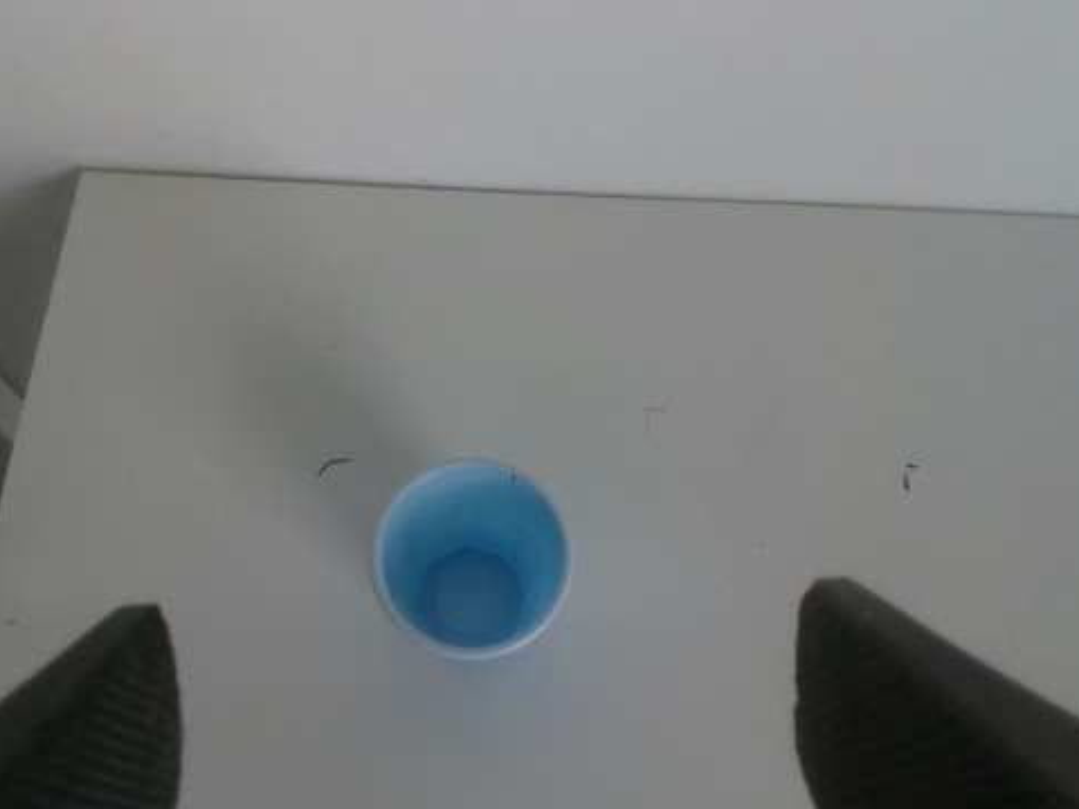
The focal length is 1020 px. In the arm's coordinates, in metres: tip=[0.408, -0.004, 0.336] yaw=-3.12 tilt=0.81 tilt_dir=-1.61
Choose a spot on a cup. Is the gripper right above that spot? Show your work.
Cup: at (473, 558)
Where the gripper would land: below the image
Gap right in the image ≈ 0.016 m
Gap up in the image ≈ 0.109 m
Image right, in the arm's axes = (cos(yaw), sin(yaw)) = (cos(-3.12), sin(-3.12)) = (-1.000, -0.022)
Image up, in the arm's axes = (-sin(yaw), cos(yaw)) = (0.022, -1.000)
Move = gap right × image right + gap up × image up = 0.016 × (-1.000, -0.022) + 0.109 × (0.022, -1.000) = (-0.014, -0.109) m
Target = tip + move = (0.408, -0.004) + (-0.014, -0.109) = (0.394, -0.113) m
Distance to move = √((-0.014)² + (-0.109)²) = 0.110 m
Lined up (within 0.02 m)? 0.110 ≥ 0.02, so no
